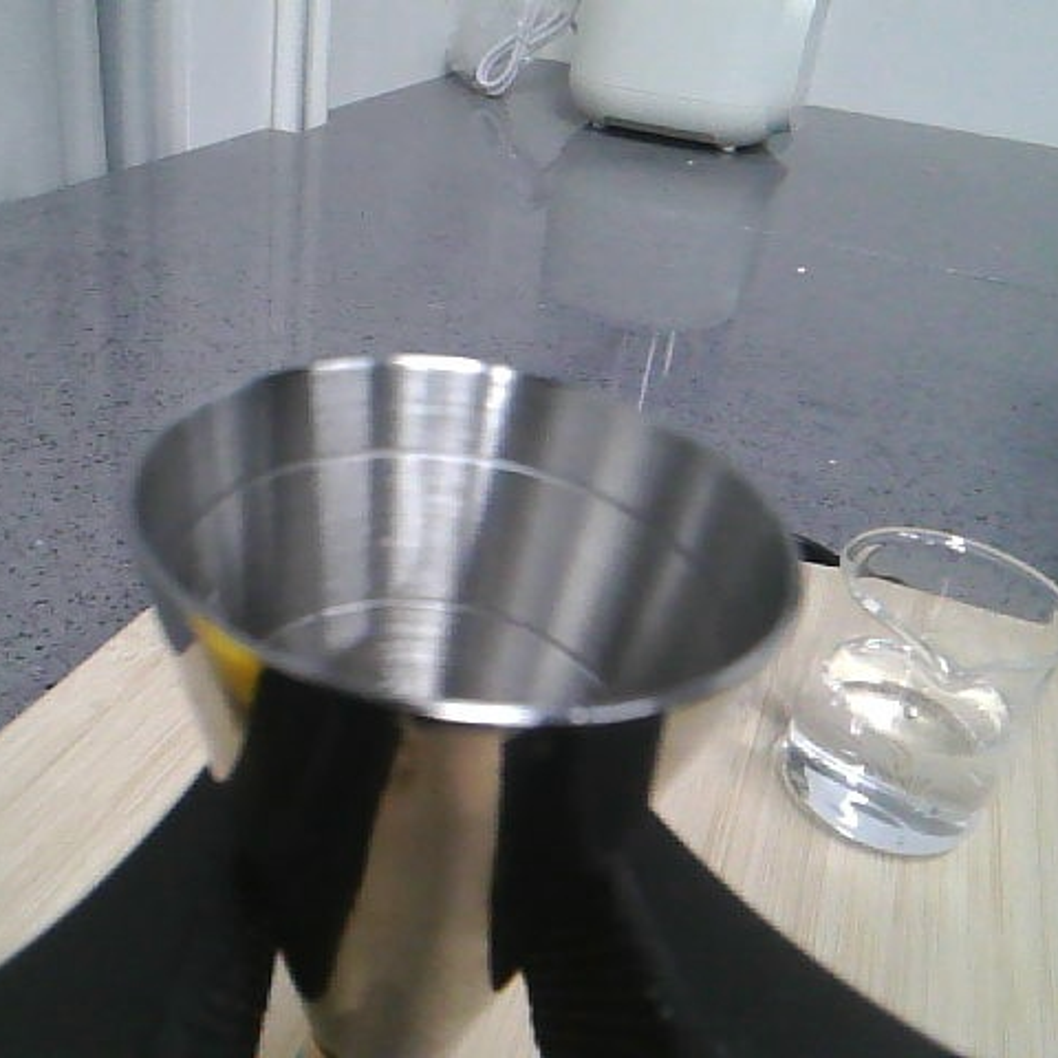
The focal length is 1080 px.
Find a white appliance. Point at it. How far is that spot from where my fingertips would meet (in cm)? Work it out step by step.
Where the fingertips would meet: pixel (407, 793), depth ≈ 11.6 cm
White appliance: pixel (710, 71), depth ≈ 92.5 cm
Forward = object depth - fingertip depth = 92.5 - 11.6 = 80.9 cm
Right of the fingertips ≈ 25.4 cm
Down from the fingertips ≈ -38.2 cm
Distance = sqrt(forward^2 + right^2 + down^2) = sqrt(80.9^2 + 25.4^2 + (-38.2)^2) = 93.0 cm
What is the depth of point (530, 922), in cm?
8.3
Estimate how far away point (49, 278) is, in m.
0.555
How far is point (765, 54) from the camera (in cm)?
91.2
